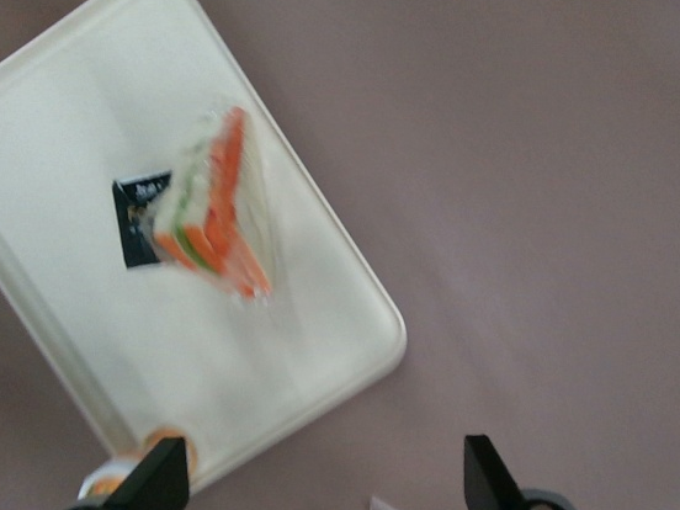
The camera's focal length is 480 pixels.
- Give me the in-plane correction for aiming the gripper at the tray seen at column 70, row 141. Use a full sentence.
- For the TCP to aim directly at the tray seen at column 70, row 141, the required in-plane correction is 23.5 centimeters to the left and 13.6 centimeters up.
